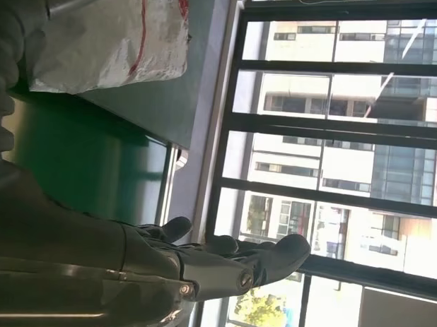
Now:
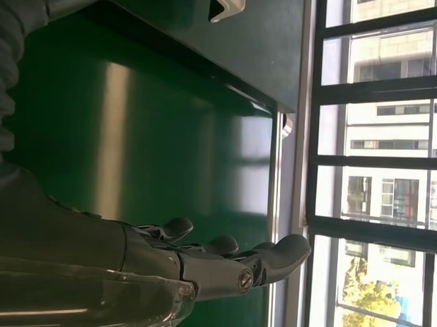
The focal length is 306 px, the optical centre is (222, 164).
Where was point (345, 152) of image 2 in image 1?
[249, 175]
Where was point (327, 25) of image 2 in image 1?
[244, 58]
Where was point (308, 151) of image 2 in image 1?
[214, 172]
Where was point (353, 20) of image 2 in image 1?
[267, 56]
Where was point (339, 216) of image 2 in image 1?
[238, 235]
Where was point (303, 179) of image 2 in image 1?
[206, 198]
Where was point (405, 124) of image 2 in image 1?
[301, 156]
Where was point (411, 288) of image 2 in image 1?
[295, 301]
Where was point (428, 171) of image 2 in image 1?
[316, 198]
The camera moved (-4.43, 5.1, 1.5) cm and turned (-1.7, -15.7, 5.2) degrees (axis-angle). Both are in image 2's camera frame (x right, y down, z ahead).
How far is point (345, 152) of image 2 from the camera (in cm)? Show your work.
In image 1: (249, 175)
Lens distortion: small
Without the rotation = (249, 175) rotated by (1.7, 15.7, -5.2) degrees = (338, 160)
Parallax in y = 160 - 152 = 8 px, too small to triangulate
Depth by eye ≈ 255.7 cm
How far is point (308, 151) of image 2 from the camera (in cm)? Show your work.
In image 1: (214, 172)
Lens distortion: small
Without the rotation = (214, 172) rotated by (1.7, 15.7, -5.2) degrees = (300, 160)
Parallax in y = 160 - 151 = 9 px, too small to triangulate
Depth by eye ≈ 250.3 cm
